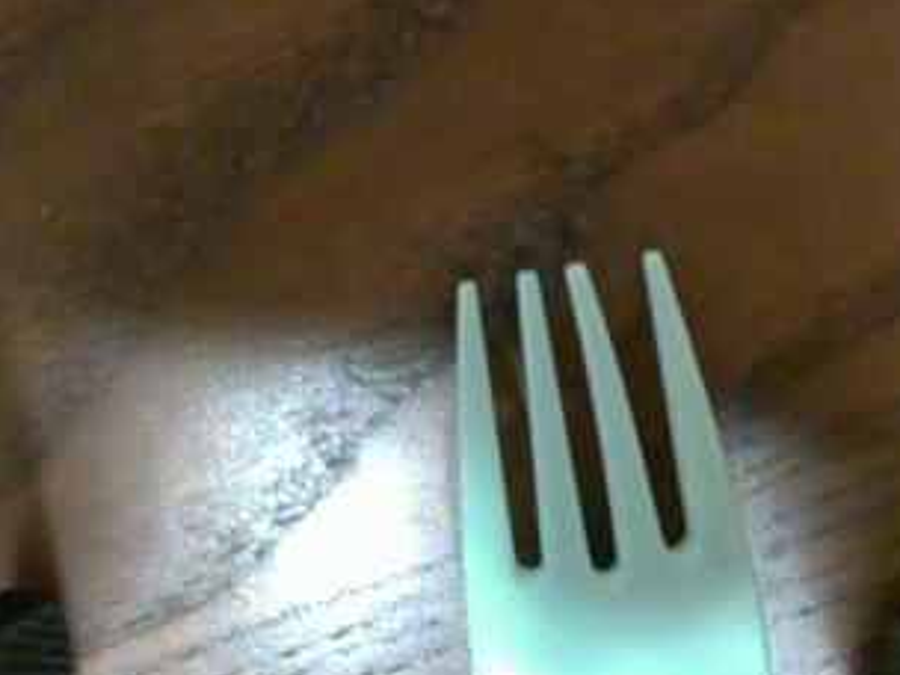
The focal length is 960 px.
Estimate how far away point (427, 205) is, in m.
0.078
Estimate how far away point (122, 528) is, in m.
0.091
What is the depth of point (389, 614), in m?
0.095
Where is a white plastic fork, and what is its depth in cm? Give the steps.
Position in the image: (623, 655)
Edges: (467, 587), (748, 542)
Span in pixels = sqrt((748 - 467)^2 + (587 - 542)^2) = 285 px
Actual span ≈ 2.4 cm
Depth = focal length * actual span / span in pixels = 960 * 2.4 / 285 = 8.1 cm
